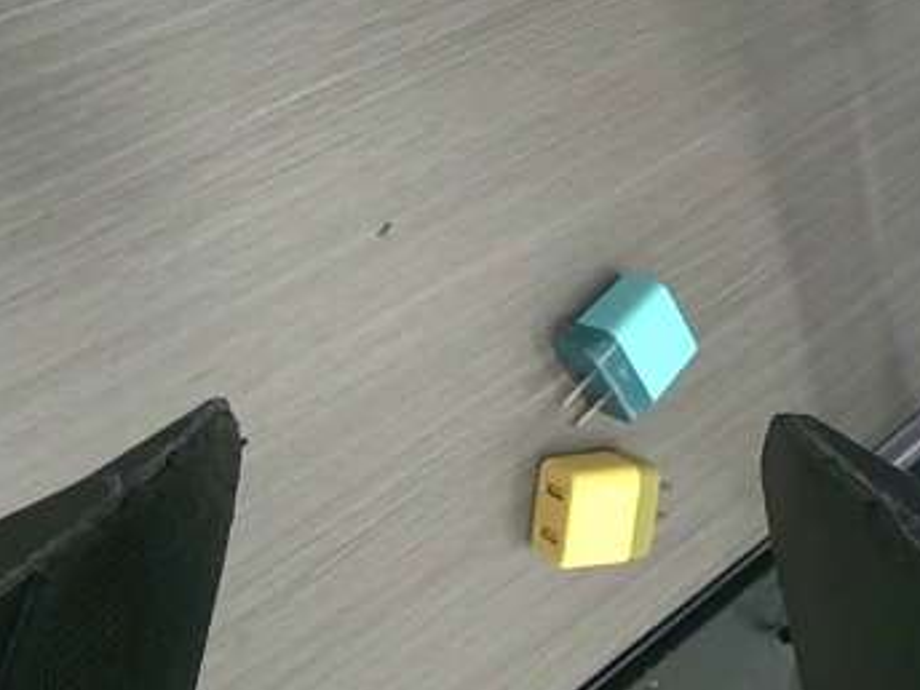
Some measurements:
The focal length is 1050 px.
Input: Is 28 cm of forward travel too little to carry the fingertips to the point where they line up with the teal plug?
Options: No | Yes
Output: No
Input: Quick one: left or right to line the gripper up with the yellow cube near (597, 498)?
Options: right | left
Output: right
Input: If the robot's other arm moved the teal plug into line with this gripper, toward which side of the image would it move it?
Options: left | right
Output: left
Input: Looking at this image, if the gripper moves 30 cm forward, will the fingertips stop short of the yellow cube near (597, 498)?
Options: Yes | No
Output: No
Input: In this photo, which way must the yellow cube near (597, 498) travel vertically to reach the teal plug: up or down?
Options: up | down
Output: up
